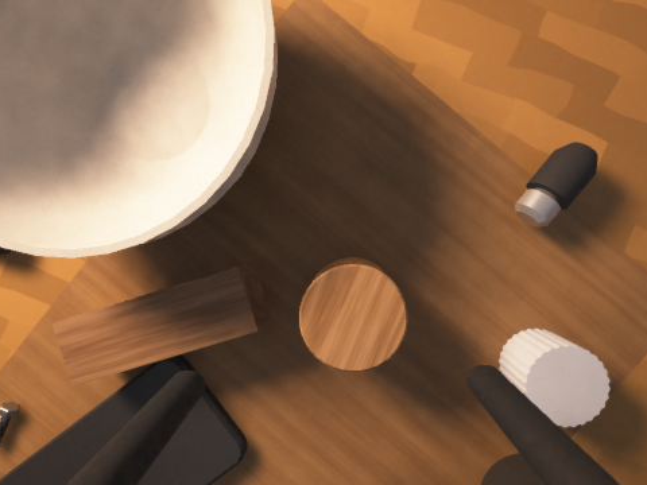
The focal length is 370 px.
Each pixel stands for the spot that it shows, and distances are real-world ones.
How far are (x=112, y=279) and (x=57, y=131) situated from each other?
7.8cm

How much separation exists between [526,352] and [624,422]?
2.98 inches

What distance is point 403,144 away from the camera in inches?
7.45

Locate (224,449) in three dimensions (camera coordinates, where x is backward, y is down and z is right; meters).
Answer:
(-0.192, 0.106, -0.051)

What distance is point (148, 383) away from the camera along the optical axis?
7.63 inches

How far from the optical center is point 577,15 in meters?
0.18

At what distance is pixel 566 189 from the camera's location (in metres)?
0.17

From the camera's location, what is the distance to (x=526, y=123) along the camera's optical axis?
185 mm

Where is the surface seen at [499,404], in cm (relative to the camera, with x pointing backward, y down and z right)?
(-10.3, 4.6, 4.9)

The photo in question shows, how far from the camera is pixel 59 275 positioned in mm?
204

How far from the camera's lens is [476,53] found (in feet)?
0.61

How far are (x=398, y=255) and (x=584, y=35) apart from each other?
0.468ft

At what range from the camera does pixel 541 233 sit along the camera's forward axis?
186 millimetres

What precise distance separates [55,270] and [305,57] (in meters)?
0.17
